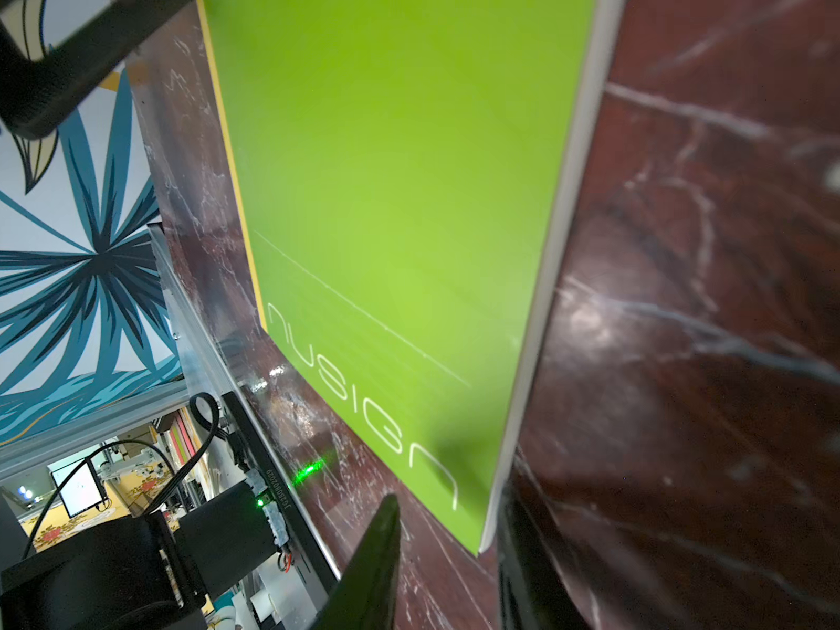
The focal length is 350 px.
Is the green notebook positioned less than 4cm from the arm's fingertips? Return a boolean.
false
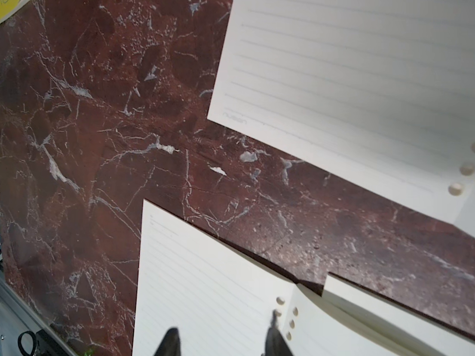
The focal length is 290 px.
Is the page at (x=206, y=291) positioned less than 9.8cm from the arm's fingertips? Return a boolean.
false
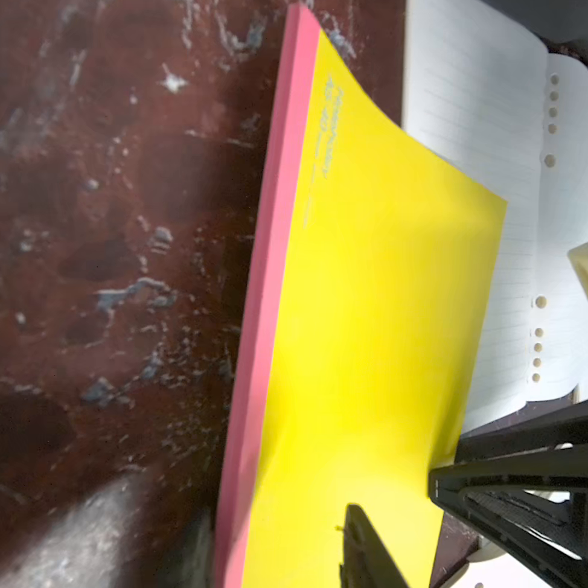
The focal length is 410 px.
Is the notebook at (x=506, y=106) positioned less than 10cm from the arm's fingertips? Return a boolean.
false
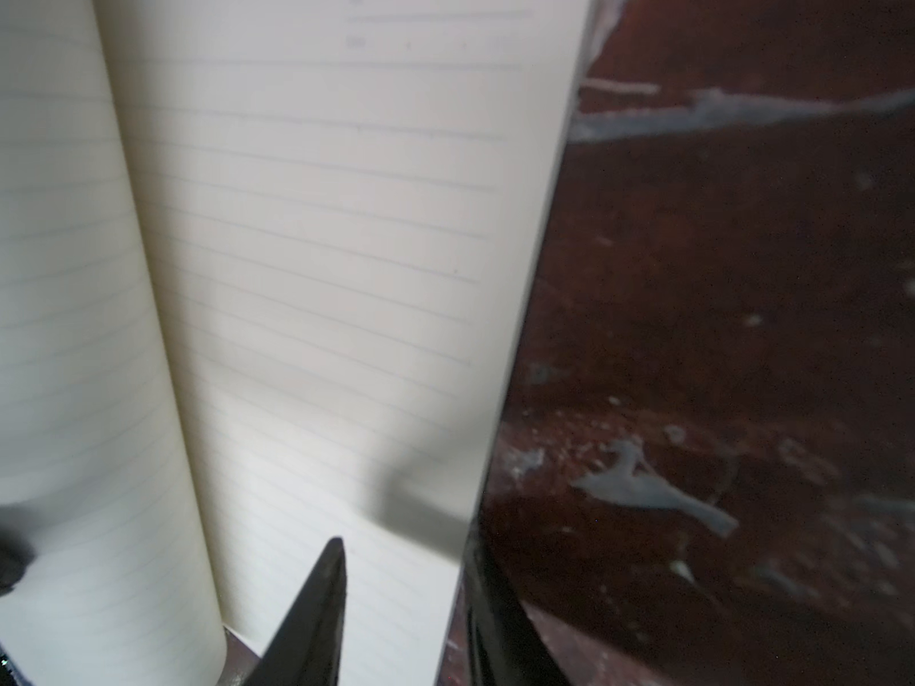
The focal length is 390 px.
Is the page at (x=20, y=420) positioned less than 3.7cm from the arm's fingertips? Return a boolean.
false
